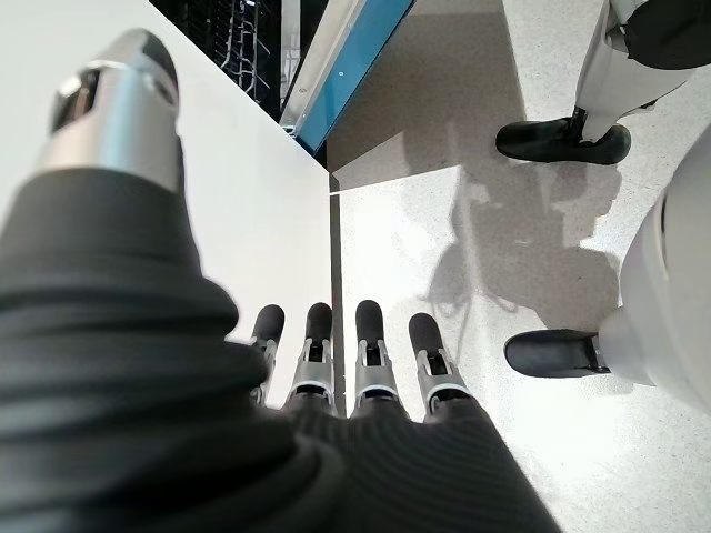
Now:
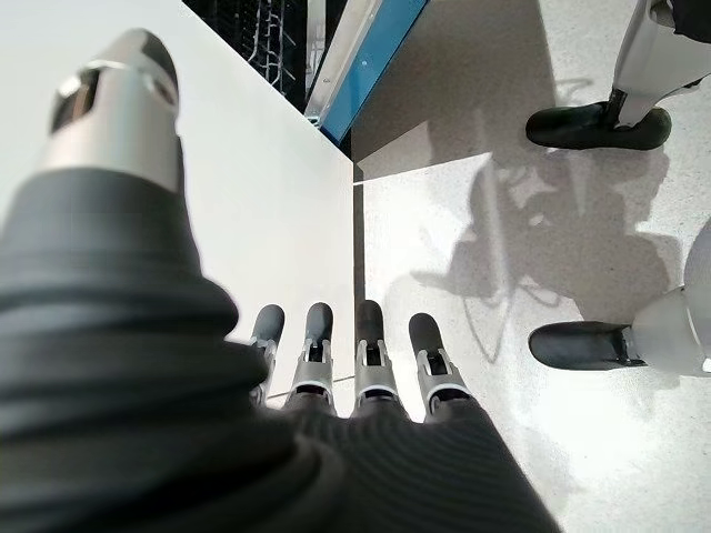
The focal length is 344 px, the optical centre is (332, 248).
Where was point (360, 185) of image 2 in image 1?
[336, 196]
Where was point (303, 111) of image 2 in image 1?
[279, 120]
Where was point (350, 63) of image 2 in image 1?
[327, 73]
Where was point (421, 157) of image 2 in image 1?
[396, 168]
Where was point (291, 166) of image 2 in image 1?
[267, 175]
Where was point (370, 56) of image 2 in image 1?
[346, 67]
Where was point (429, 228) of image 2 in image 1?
[405, 238]
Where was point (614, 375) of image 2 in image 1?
[587, 382]
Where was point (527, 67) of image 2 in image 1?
[495, 82]
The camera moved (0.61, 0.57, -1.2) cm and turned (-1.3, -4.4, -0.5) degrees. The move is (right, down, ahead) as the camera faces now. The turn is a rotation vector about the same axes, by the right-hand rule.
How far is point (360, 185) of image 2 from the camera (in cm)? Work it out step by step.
Same point in image 1: (336, 196)
Lens distortion: small
With the camera's turn undone = (336, 196) rotated by (1.3, 4.4, 0.5) degrees = (363, 188)
Shift in x = 363 - 360 = 3 px, too small to triangulate
Depth by eye ≈ 71.1 cm
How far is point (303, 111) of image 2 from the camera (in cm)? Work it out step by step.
Same point in image 1: (279, 120)
Lens distortion: small
With the camera's turn undone = (279, 120) rotated by (1.3, 4.4, 0.5) degrees = (307, 112)
Shift in x = 307 - 303 = 4 px, too small to triangulate
Depth by eye ≈ 56.3 cm
